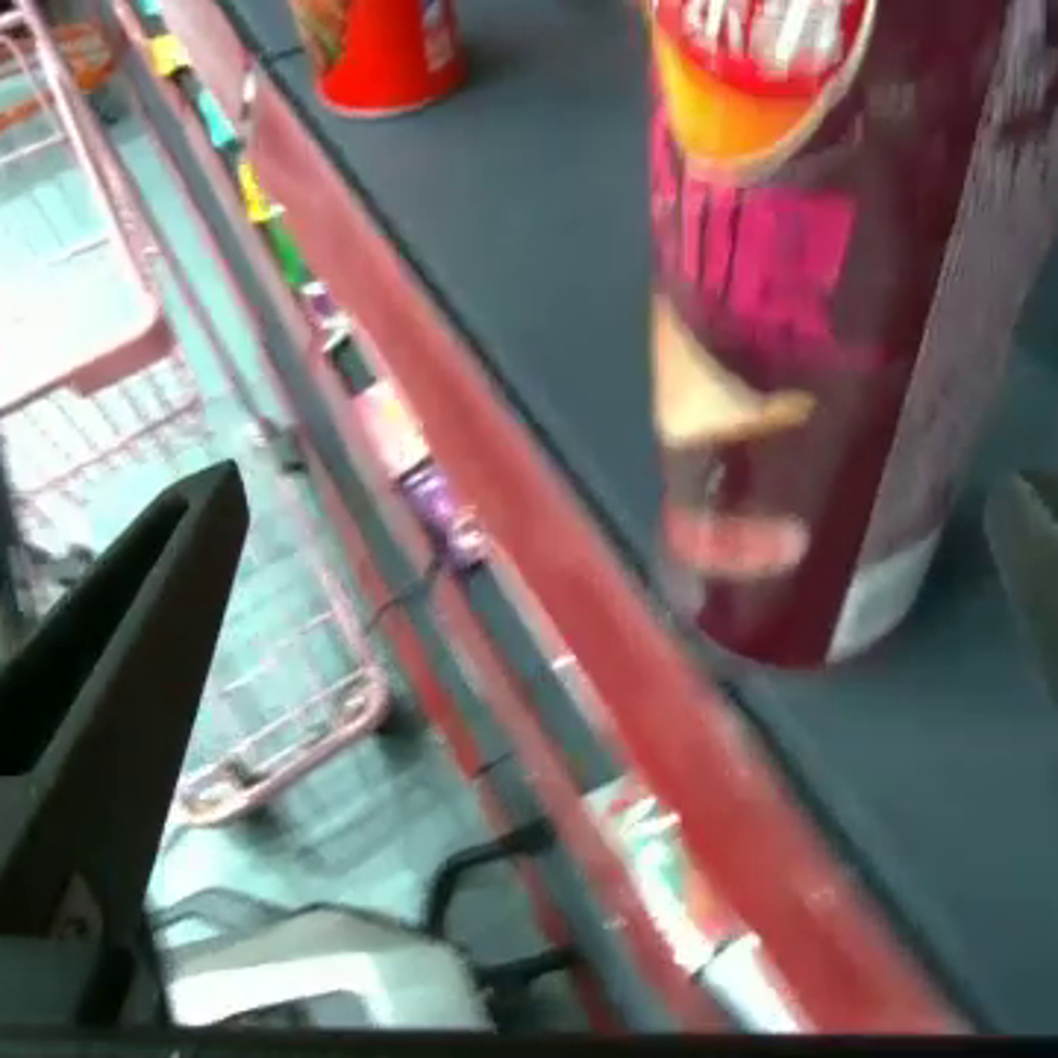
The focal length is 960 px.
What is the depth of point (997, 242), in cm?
13.7
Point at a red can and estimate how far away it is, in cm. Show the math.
Position in the image: (395, 69)
Edge pixels: (312, 58), (462, 58)
Size in the image = 462 - 312 = 150 px
Physical size ~ 6.4 cm
Depth = focal length * physical size / size in the image = 960 * 6.4 / 150 = 41.0 cm
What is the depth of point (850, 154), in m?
0.12
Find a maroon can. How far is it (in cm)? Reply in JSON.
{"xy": [865, 127], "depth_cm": 11.7}
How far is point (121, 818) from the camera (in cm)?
9.1
